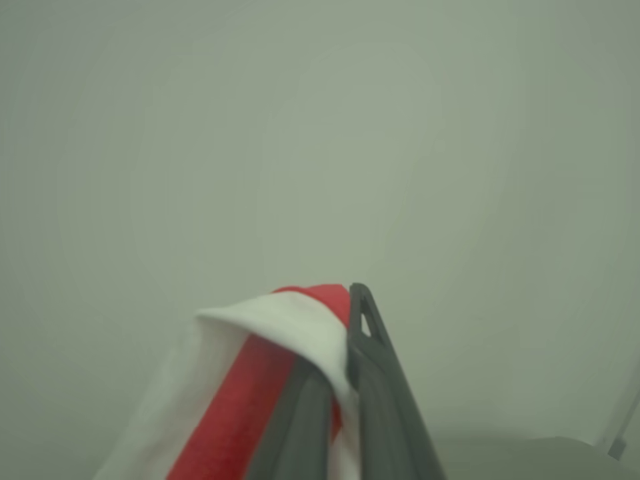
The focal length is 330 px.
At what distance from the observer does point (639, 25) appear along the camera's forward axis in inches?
21.53

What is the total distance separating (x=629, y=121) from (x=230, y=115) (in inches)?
28.78

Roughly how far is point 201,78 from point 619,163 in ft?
2.491

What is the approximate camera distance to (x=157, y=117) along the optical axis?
457 mm

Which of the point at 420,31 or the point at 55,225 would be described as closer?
the point at 55,225

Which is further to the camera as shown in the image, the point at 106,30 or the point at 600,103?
the point at 600,103

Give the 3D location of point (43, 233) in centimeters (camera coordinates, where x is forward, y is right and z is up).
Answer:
(45.2, -36.7, 0.8)

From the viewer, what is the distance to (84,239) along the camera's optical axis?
1.532 ft

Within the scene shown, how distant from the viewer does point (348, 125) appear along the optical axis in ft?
1.699

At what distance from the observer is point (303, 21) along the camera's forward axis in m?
0.467

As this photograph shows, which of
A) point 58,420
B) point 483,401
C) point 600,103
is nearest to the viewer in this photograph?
point 58,420

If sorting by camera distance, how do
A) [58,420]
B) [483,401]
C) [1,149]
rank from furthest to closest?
[483,401], [58,420], [1,149]

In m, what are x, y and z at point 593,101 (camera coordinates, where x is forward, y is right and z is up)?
(0.586, 0.507, 0.260)

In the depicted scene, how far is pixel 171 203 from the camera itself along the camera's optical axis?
48.6cm

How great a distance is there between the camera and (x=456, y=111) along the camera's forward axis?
55.1cm

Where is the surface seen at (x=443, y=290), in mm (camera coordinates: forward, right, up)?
(635, 245, -100)

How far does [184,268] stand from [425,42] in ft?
1.650

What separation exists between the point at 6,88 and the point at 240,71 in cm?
27.5

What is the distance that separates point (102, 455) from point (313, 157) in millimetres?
599

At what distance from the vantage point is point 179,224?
0.496 metres

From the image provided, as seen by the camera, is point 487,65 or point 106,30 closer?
point 106,30

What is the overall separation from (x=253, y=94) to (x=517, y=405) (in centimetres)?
87.5

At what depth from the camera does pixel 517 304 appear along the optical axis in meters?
0.679
